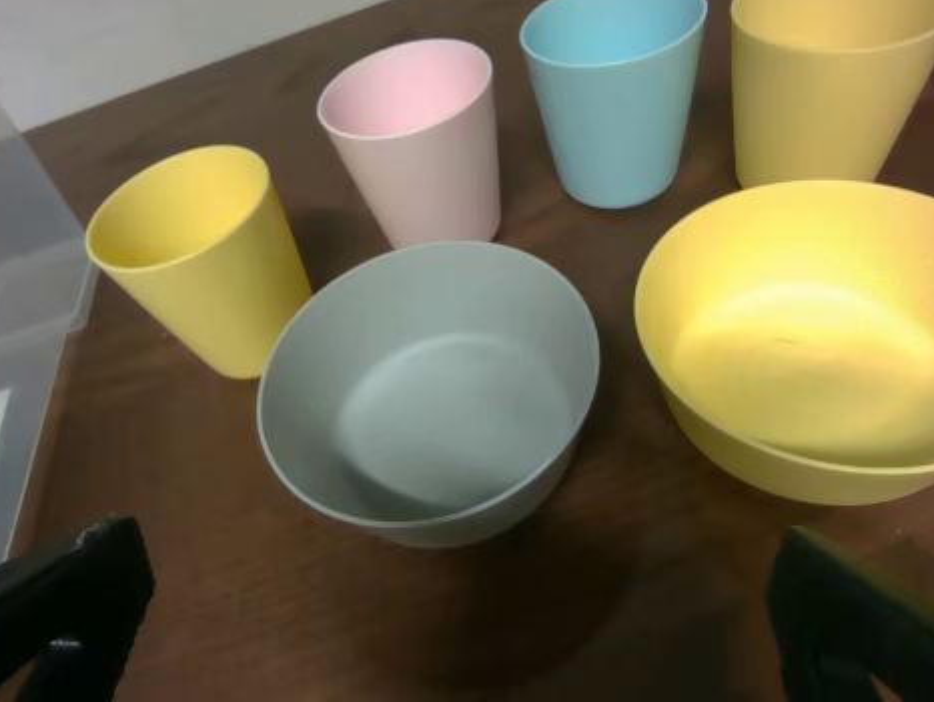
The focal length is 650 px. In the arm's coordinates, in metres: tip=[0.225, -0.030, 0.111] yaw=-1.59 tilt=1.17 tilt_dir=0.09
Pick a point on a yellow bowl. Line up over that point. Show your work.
Yellow bowl: pixel (854, 341)
Where the gripper would land: below the picture
Error right in the picture ≈ 0.123 m
Error up in the picture ≈ 0.123 m
Picture right, in the arm's axes = (cos(yaw), sin(yaw)) = (cos(-1.59), sin(-1.59)) = (-0.019, -1.000)
Picture up, in the arm's axes = (-sin(yaw), cos(yaw)) = (1.000, -0.019)
Move = error right * picture right + error up * picture up = 0.123 * (-0.019, -1.000) + 0.123 * (1.000, -0.019) = (0.121, -0.125) m
Goal = tip + move = (0.225, -0.030) + (0.121, -0.125) = (0.346, -0.155) m
Distance to move = sqrt(0.121^2 + (-0.125)^2) = 0.174 m
Already lined up (within 0.02 m)? 0.174 >= 0.02, so no
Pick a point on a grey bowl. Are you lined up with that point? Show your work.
Grey bowl: pixel (425, 392)
Where the gripper would land: below the picture
Error right in the picture ≈ -0.041 m
Error up in the picture ≈ 0.126 m
Picture right, in the arm's axes = (cos(yaw), sin(yaw)) = (cos(-1.59), sin(-1.59)) = (-0.019, -1.000)
Picture up, in the arm's axes = (-sin(yaw), cos(yaw)) = (1.000, -0.019)
Move = error right * picture right + error up * picture up = -0.041 * (-0.019, -1.000) + 0.126 * (1.000, -0.019) = (0.127, 0.039) m
Goal = tip + move = (0.225, -0.030) + (0.127, 0.039) = (0.352, 0.009) m
Distance to move = sqrt(0.127^2 + 0.039^2) = 0.133 m
Lined up (within 0.02 m)? 0.133 >= 0.02, so no
